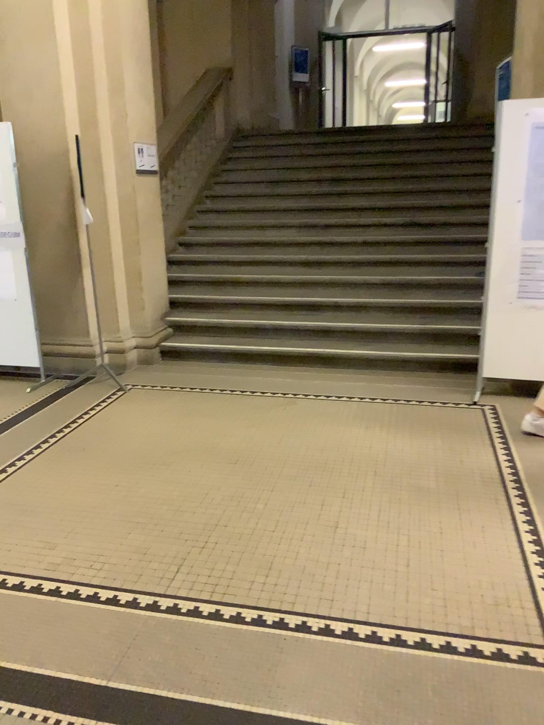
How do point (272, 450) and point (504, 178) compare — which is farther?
point (504, 178)

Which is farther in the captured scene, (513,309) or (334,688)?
(513,309)

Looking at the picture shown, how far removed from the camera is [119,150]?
4918 mm

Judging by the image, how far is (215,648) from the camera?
77.9 inches

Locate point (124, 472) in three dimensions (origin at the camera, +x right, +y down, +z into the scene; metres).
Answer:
(-0.78, 0.63, 3.22)

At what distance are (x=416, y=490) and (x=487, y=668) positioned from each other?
115cm

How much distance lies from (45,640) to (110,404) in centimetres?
231

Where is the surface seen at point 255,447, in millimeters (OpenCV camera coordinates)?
(-92, 541, 3516)

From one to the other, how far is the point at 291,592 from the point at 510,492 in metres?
1.29

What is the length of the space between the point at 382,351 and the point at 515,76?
2201 millimetres

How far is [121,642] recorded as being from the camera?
202 centimetres

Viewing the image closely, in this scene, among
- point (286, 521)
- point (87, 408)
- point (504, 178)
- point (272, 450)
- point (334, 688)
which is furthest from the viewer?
point (87, 408)

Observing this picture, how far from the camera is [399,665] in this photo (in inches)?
74.2

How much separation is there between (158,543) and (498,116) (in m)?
3.32

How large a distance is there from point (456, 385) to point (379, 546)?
2204 millimetres

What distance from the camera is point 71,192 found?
15.3 ft

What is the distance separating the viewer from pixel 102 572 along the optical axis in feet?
7.82

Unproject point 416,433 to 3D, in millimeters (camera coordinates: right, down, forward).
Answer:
(880, 476, 3652)

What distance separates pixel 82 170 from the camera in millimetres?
4723

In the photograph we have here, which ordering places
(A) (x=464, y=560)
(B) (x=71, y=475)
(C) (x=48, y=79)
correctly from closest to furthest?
(A) (x=464, y=560) → (B) (x=71, y=475) → (C) (x=48, y=79)

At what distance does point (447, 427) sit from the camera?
147 inches

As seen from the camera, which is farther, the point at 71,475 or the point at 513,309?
the point at 513,309

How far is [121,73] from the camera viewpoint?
488cm
